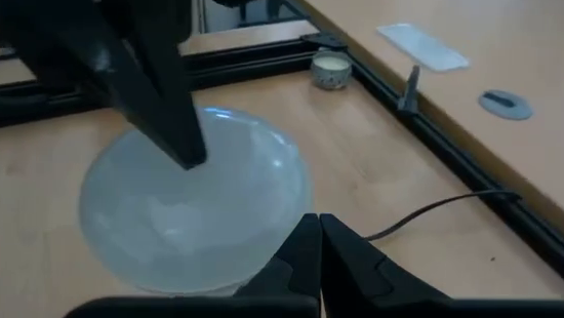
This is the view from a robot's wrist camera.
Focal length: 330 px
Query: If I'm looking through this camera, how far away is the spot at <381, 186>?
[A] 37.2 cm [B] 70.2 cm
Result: [A] 37.2 cm
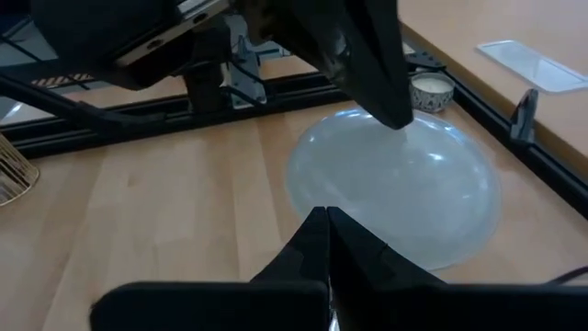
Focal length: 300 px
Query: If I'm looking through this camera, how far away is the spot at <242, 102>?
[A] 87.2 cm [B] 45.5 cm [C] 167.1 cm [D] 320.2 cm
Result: [B] 45.5 cm
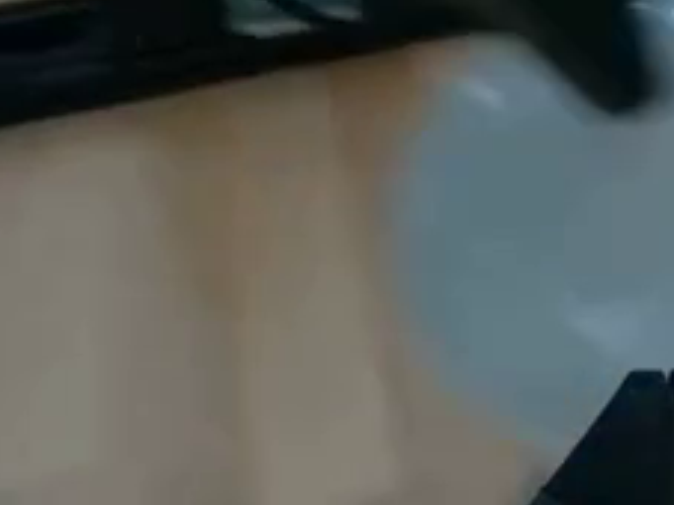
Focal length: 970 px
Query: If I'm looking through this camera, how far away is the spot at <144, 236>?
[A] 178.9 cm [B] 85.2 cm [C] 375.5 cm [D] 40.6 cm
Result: [D] 40.6 cm
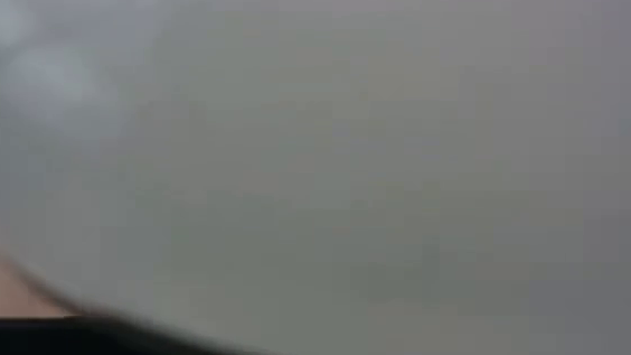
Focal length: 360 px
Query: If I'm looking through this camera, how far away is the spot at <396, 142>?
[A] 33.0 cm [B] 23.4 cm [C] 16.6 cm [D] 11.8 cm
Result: [D] 11.8 cm
